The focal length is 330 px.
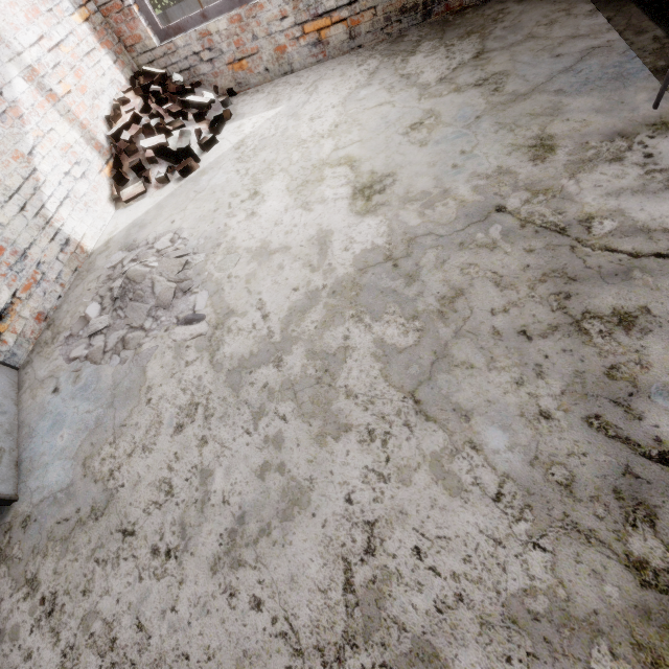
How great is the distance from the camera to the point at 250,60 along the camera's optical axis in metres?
3.98

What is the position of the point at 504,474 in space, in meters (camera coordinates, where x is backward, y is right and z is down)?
(-1.31, 0.66, 0.54)

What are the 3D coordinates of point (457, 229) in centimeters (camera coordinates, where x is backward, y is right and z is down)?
(-201, 74, -63)

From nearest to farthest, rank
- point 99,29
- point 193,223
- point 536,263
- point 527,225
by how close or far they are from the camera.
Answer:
point 536,263 < point 527,225 < point 193,223 < point 99,29

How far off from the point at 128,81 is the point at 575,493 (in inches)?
222

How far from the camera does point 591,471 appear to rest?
122cm

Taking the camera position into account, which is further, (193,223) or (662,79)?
(193,223)

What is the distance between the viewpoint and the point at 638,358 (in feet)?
4.47

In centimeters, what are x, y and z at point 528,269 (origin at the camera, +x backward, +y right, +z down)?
(-172, 100, -34)

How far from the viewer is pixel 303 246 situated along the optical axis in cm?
237

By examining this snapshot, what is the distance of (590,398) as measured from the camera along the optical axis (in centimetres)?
134

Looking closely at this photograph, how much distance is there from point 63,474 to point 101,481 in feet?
1.09

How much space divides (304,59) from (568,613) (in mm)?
5133

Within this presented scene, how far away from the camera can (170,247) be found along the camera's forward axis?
2.91m

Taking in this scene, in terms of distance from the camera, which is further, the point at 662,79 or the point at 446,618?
the point at 662,79

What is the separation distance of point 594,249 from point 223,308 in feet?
7.12

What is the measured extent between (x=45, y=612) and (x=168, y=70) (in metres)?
5.29

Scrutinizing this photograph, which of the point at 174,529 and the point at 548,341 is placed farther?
the point at 174,529

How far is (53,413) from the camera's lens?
2307mm

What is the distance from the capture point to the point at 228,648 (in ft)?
4.26

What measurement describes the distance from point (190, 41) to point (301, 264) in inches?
143

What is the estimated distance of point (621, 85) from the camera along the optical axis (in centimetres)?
219

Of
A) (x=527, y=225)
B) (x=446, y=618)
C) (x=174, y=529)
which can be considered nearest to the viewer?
(x=446, y=618)
